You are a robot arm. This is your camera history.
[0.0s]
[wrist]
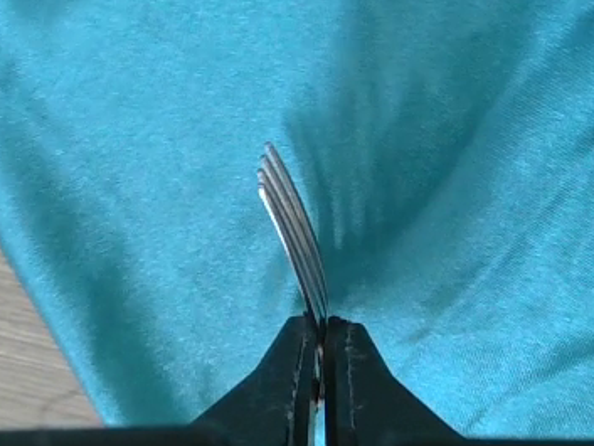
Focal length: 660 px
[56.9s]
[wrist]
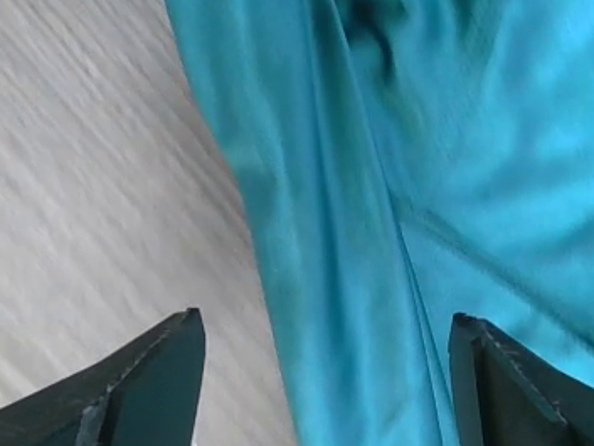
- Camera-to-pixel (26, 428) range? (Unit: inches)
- 3.2 in
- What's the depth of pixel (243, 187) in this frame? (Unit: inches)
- 8.0 in
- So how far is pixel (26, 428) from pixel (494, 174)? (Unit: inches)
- 6.7 in
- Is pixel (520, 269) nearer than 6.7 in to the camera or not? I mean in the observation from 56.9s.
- No
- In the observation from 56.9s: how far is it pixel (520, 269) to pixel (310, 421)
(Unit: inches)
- 3.5 in
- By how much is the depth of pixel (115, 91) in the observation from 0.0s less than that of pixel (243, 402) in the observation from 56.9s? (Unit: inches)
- 3.4 in
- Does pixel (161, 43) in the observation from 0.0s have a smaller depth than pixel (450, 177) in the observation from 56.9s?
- Yes
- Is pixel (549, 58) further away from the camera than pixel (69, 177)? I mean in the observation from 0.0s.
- No
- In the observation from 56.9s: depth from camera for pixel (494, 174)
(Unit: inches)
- 8.5 in
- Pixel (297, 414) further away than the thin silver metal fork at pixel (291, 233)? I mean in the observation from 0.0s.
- No
